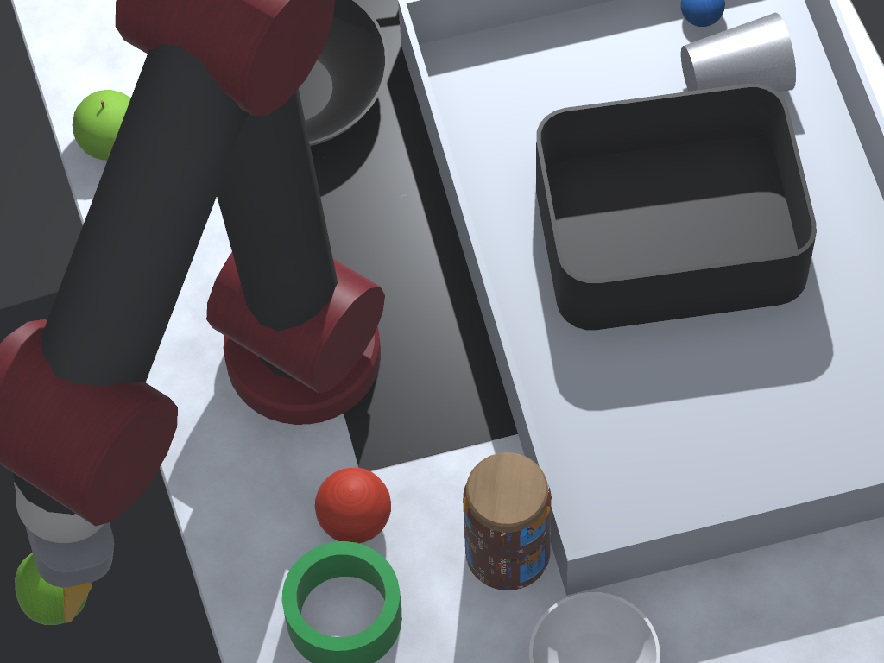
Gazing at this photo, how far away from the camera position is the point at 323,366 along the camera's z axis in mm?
2257

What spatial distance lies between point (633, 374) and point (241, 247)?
42.4 cm

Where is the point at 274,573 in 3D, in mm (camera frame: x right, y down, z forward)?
(-147, 212, 2280)

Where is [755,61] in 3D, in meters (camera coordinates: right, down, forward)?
(0.294, -0.253, 2.441)

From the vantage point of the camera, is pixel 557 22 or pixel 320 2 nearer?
pixel 320 2

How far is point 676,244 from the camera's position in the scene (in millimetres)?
2419

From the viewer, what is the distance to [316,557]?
2234 millimetres

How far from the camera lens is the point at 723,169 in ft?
8.059

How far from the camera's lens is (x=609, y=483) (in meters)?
2.308

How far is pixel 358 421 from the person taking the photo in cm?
234.7

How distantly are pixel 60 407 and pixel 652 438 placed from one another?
663 mm

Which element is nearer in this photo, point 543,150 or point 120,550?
point 543,150

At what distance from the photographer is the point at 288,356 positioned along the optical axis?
225.3cm

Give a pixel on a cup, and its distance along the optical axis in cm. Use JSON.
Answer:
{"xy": [742, 57], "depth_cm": 244.1}

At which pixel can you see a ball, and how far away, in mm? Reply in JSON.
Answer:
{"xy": [352, 505], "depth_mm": 2239}

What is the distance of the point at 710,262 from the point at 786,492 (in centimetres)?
24.0

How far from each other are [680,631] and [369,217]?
1.646 feet

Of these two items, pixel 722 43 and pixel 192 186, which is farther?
pixel 722 43

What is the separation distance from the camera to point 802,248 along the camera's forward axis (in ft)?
7.601
